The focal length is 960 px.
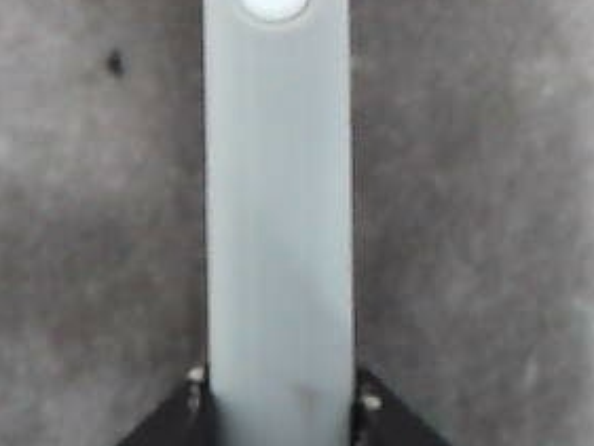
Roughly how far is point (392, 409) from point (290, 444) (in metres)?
0.013

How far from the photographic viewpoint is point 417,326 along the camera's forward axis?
143 mm

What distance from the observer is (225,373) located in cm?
11.8

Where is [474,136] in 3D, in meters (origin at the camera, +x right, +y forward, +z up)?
(0.027, 0.147, 0.013)

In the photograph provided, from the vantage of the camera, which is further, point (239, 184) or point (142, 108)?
point (142, 108)

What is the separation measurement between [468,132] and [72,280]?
6.3cm

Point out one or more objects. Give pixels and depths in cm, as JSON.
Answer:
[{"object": "handle", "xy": [275, 123], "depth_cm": 11.7}]

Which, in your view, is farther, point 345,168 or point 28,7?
point 28,7

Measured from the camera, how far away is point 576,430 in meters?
0.143

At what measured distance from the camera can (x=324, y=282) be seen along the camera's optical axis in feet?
0.385

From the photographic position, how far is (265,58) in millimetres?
117

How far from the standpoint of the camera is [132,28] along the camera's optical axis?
146 mm

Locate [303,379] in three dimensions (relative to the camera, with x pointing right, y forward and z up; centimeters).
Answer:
(0.1, 11.7, -1.9)

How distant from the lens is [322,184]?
11.7cm

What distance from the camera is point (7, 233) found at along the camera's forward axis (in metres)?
0.142

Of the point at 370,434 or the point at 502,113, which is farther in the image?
the point at 502,113

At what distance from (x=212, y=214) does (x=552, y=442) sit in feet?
0.208
